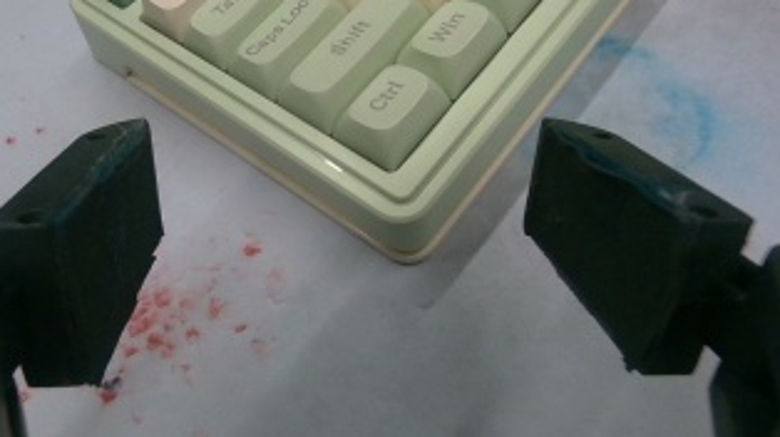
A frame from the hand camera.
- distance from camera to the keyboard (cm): 13.2
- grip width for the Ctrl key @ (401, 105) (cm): 2.1
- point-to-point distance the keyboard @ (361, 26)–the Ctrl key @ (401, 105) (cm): 2.7
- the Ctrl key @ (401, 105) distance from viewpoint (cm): 11.8
